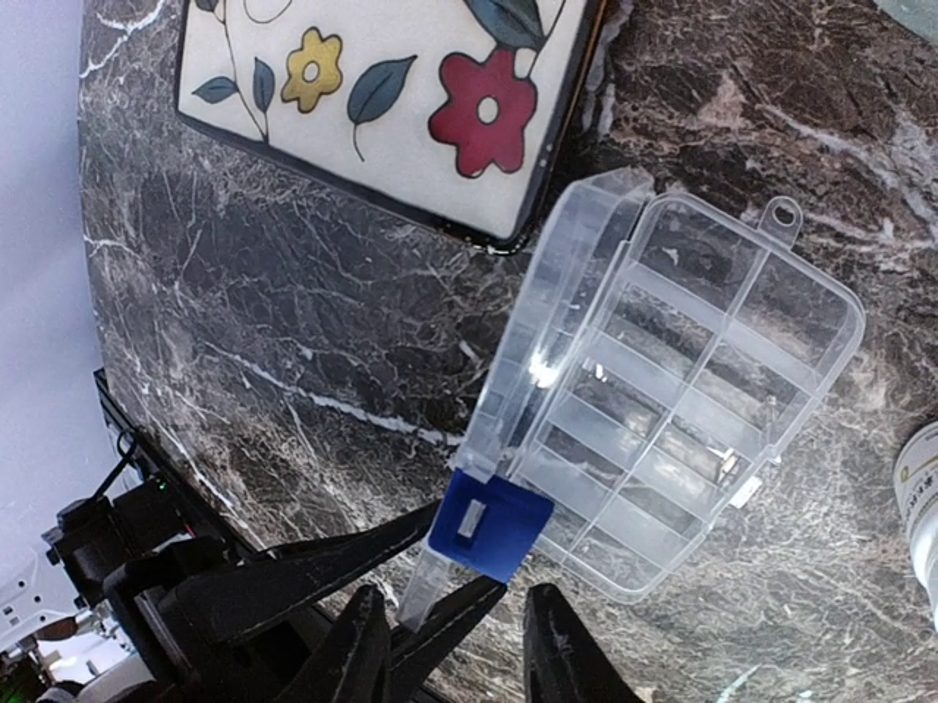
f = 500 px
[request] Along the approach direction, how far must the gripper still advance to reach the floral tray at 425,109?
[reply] Something like 4.1 inches.
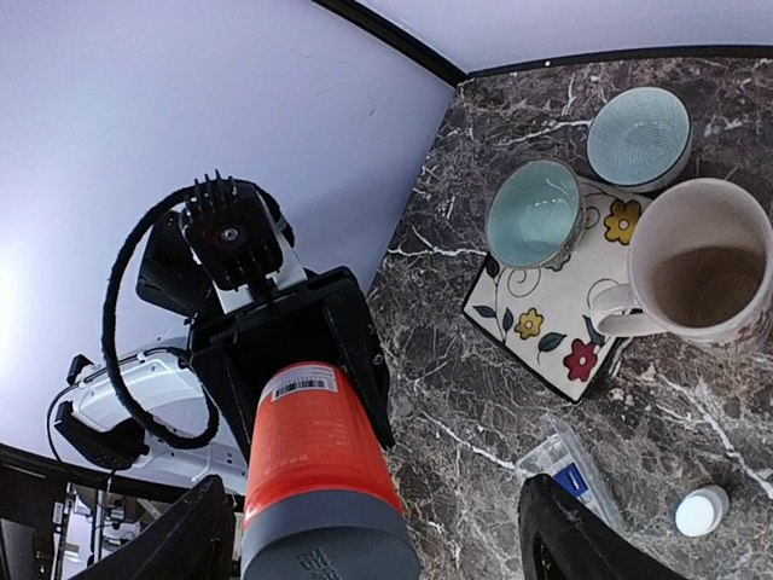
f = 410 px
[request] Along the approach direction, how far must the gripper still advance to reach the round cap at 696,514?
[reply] Something like 1.7 inches.
